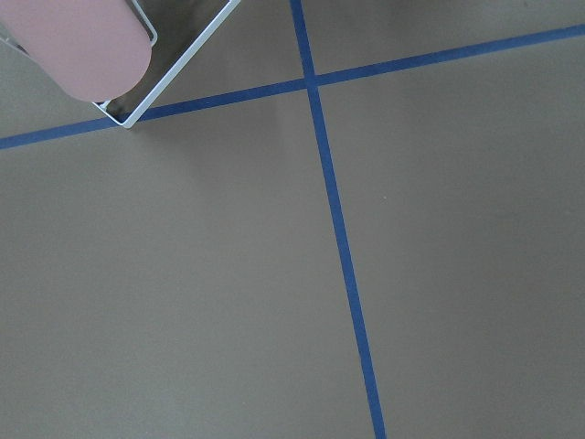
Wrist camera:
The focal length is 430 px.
Camera-to-point at (x=436, y=20) range in centimeters?
Around 38.3 cm

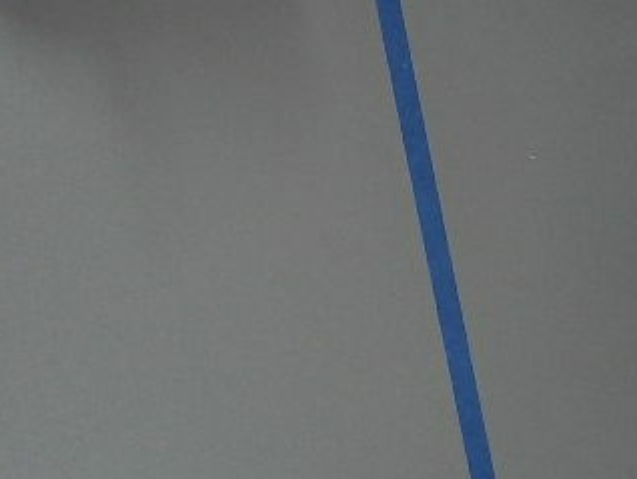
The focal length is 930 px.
Camera-to-point at (x=595, y=275) range in centimeters?
Around 38.0 cm

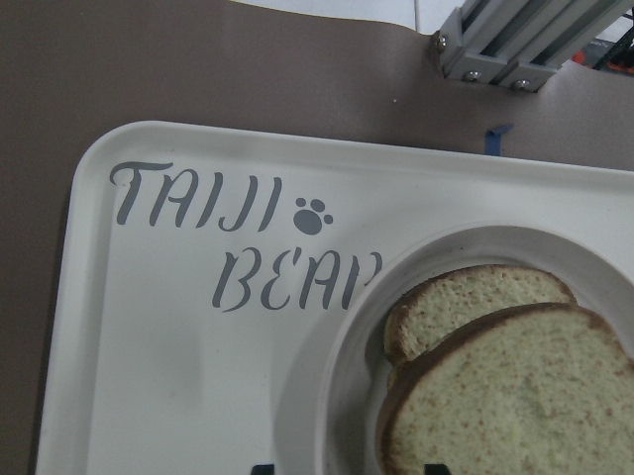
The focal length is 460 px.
Camera-to-point at (x=499, y=246) range in centimeters?
Around 24.4 cm

